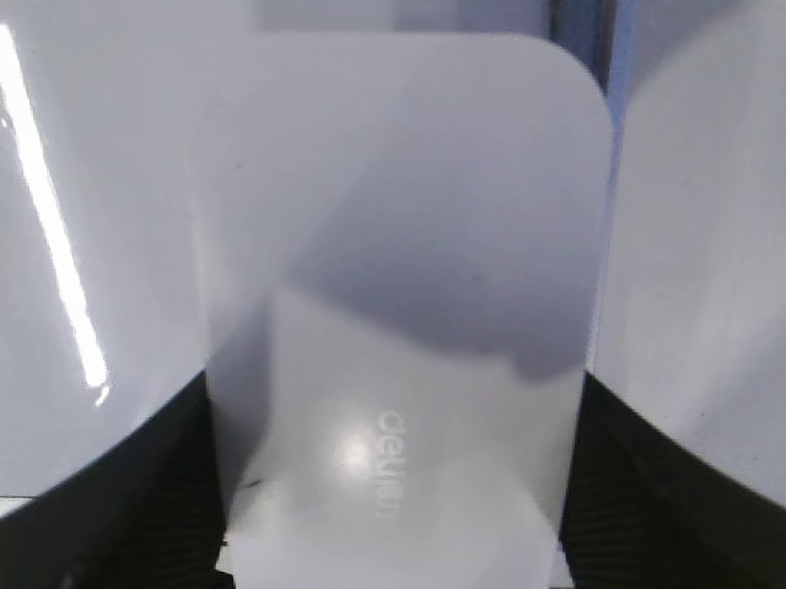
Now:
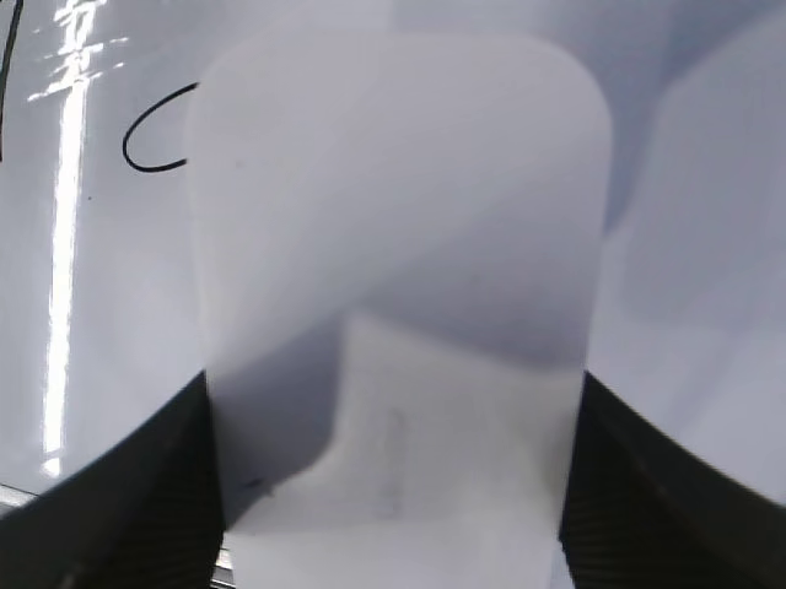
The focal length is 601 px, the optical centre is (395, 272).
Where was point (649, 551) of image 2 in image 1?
on the gripper
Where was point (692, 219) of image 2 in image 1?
out of view
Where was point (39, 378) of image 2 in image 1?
out of view
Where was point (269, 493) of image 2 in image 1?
moved
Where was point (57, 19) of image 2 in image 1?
out of view
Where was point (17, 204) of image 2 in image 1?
out of view
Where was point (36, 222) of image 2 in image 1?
out of view
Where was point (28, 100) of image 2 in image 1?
out of view
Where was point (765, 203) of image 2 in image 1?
out of view
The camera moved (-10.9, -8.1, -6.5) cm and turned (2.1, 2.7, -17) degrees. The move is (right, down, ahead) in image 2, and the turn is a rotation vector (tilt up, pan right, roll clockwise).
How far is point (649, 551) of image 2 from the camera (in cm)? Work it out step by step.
In image 1: it moves with the camera, so can't triangulate
Depth by eye: about 7.2 cm
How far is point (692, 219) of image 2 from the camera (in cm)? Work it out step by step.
In image 1: out of view, so can't triangulate
Depth by eye: about 19.3 cm
